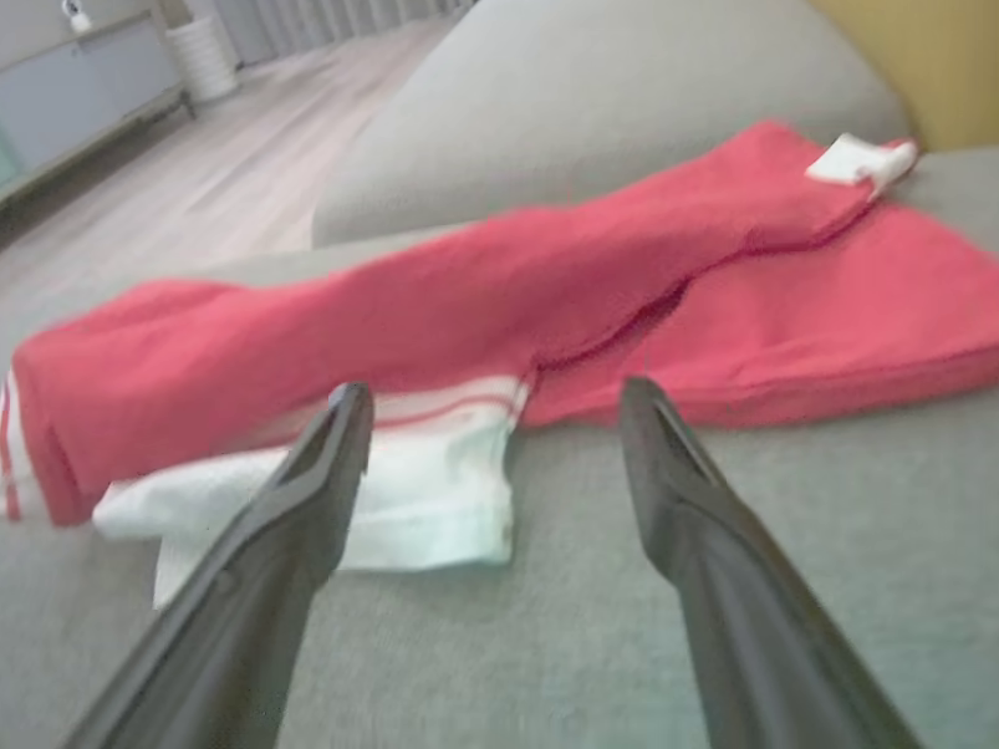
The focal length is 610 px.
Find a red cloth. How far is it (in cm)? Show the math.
Position in the image: (762, 286)
Opposite edges: (12, 409), (962, 241)
Apparent size = √((962 − 12)² + (409 − 241)²) = 965 px
True size ≈ 35.3 cm
Depth = focal length × true size / apparent size = 610 × 35.3 / 965 = 22.3 cm
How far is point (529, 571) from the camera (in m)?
0.175
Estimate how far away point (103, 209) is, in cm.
206.6
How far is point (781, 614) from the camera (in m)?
0.064
